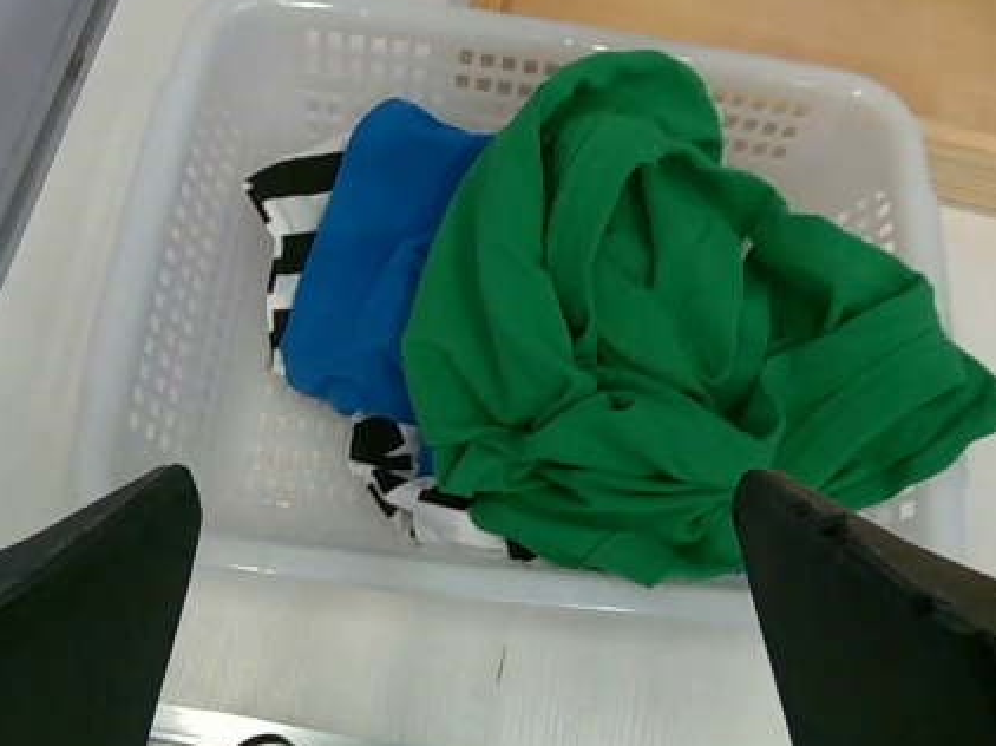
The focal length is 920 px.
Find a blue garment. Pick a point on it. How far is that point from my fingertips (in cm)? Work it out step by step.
Where the fingertips would meet: at (475, 484), depth: about 14.9 cm
Blue garment: at (407, 161), depth: about 43.5 cm
Forward = object depth - fingertip depth = 43.5 - 14.9 = 28.6 cm
Right of the fingertips: about -3.6 cm
Down from the fingertips: about -11.5 cm
Total distance = sqrt(forward^2 + right^2 + down^2) = sqrt(28.6^2 + (-3.6)^2 + (-11.5)^2) = 31.0 cm
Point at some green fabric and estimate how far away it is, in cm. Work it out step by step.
Location: (633, 334)
Edges: (522, 544), (812, 217)
Size in the image = sqrt((812 - 522)^2 + (544 - 217)^2) = 437 px
True size: about 18.8 cm
Distance from the camera = focal length * true size / size in the image = 920 * 18.8 / 437 = 39.6 cm
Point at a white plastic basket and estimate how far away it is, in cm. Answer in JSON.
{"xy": [282, 67], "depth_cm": 44.4}
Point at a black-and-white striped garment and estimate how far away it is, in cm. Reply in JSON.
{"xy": [291, 190], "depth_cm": 44.0}
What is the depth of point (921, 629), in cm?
8.8
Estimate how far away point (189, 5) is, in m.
0.541
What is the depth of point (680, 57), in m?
0.431
